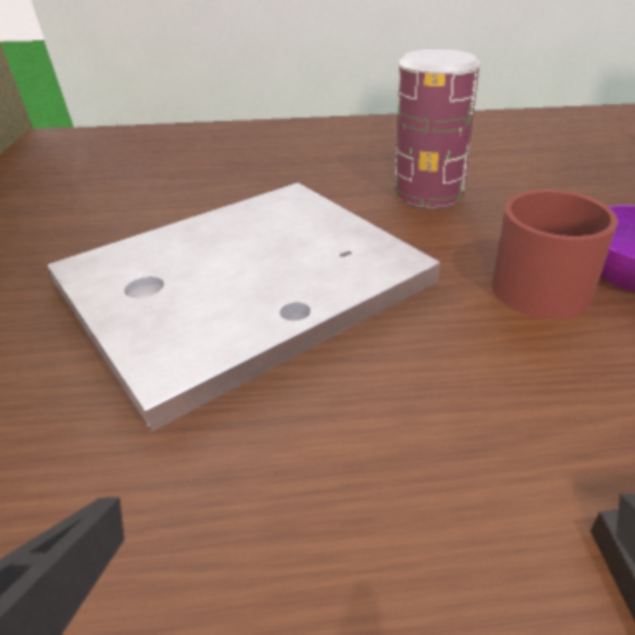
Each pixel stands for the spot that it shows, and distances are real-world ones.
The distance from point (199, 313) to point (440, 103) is 25.2cm.
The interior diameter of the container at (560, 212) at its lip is 6.3cm.
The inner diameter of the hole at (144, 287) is 2.6cm.
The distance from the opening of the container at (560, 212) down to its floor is 5.5cm.
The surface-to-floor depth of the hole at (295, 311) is 0.7cm.
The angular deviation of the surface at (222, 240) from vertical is 90 deg.
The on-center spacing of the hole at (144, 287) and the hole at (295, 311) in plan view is 10.9cm.
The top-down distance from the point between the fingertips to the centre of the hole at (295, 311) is 20.8cm.
